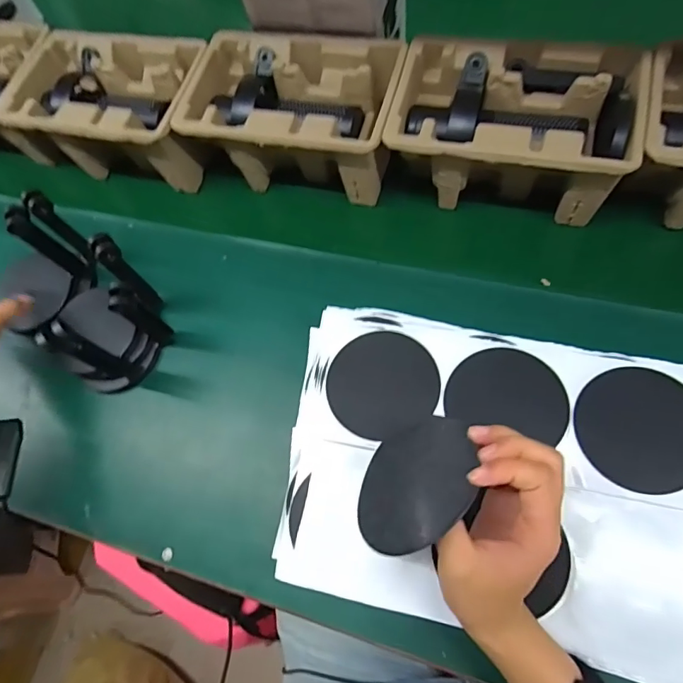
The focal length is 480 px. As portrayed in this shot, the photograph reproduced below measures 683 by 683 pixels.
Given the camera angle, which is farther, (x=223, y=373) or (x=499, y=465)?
(x=223, y=373)

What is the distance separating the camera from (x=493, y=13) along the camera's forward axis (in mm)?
673

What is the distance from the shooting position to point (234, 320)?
0.551 meters

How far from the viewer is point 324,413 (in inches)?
16.16

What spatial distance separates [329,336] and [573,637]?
0.946ft

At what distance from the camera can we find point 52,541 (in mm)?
1086

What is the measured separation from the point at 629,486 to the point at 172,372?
1.427ft

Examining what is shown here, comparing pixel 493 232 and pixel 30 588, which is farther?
pixel 30 588

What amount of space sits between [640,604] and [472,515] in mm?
137

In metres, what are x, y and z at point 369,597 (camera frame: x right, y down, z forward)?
(0.021, 0.193, 0.364)

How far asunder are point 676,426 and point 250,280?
0.430m

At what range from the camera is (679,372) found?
381 millimetres

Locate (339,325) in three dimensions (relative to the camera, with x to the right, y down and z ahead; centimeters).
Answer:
(-0.2, -1.5, 44.0)

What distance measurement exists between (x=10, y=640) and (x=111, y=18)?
148.9 cm

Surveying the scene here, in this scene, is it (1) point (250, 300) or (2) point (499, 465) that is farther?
(1) point (250, 300)

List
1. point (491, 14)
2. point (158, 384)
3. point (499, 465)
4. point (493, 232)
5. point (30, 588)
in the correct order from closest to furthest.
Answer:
point (499, 465), point (158, 384), point (493, 232), point (491, 14), point (30, 588)

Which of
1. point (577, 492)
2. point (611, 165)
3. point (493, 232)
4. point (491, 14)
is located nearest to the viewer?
point (577, 492)

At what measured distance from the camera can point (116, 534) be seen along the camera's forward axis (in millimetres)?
462

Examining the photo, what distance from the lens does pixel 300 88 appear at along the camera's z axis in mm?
531

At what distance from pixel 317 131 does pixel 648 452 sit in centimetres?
40.0

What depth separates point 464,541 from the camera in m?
0.283

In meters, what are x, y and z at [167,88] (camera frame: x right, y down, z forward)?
(-0.199, -0.289, 0.549)

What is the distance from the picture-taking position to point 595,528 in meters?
0.351
